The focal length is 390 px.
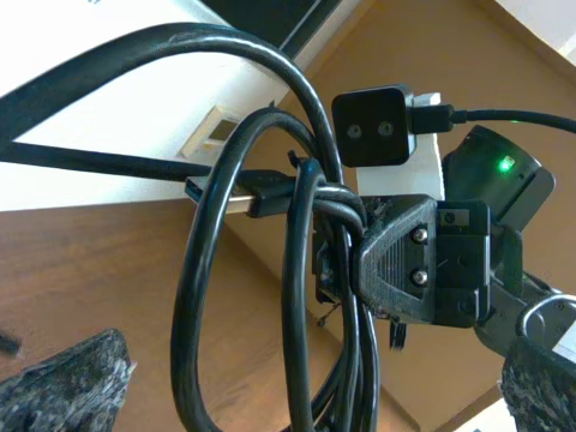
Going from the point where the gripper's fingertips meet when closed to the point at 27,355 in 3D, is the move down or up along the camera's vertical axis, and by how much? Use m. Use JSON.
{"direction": "down", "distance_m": 0.121}

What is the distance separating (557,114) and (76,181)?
92.8 centimetres

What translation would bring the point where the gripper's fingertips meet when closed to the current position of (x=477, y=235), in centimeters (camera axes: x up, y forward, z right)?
(2.3, 10.9, 9.5)

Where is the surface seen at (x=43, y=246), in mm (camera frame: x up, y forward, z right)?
(-44, 590, -349)

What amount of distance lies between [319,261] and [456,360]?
0.89 meters

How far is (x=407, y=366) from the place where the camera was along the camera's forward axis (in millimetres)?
928

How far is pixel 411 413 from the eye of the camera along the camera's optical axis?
0.93m

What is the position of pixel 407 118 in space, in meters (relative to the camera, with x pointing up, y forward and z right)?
(0.054, 0.211, 0.066)

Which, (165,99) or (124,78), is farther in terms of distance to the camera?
(165,99)

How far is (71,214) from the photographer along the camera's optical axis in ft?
2.24

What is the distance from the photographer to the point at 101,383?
8.6 centimetres

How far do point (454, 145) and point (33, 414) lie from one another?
900 mm

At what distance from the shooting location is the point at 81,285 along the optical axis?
0.58 m

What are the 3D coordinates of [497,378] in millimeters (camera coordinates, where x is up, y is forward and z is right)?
(-378, 858, 486)

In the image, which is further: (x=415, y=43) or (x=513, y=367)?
(x=415, y=43)

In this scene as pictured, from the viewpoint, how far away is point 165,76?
62.3 cm

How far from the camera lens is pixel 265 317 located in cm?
83.5

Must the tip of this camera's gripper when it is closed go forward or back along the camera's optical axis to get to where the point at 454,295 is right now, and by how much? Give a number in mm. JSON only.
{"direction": "forward", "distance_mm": 104}

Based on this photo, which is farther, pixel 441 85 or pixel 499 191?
pixel 441 85

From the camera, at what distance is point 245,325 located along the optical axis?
0.76 m

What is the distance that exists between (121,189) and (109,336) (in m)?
0.73

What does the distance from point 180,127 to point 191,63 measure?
146 mm

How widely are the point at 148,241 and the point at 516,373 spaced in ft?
2.46

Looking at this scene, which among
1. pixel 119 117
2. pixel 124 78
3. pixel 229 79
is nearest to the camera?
pixel 124 78

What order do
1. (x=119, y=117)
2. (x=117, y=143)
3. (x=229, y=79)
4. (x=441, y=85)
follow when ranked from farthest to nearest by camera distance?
(x=441, y=85) → (x=229, y=79) → (x=117, y=143) → (x=119, y=117)

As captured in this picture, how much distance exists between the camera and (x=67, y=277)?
575mm

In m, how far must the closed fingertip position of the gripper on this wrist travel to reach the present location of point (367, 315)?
0.07
